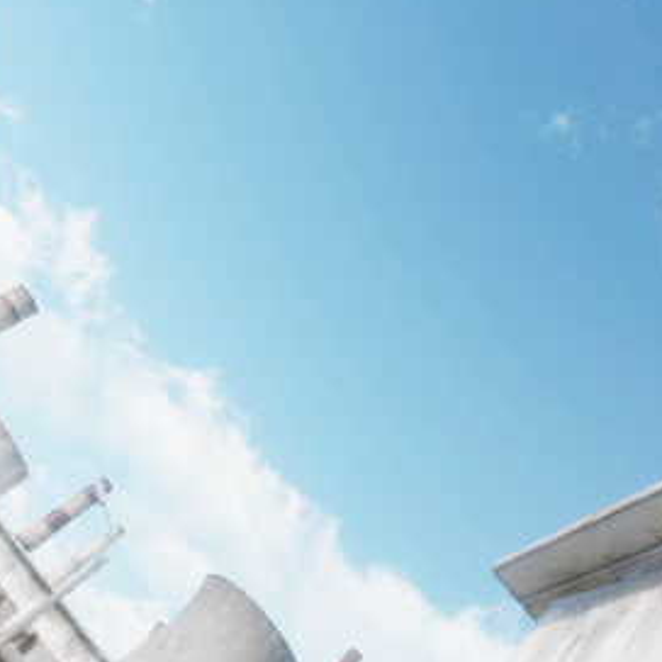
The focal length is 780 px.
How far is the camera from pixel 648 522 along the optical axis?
6903 millimetres

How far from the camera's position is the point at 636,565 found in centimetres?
723

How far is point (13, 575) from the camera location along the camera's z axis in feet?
152

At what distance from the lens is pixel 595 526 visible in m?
7.35

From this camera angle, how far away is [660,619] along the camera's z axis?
609 cm

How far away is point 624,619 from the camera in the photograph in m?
6.59

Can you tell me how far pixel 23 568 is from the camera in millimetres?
46657
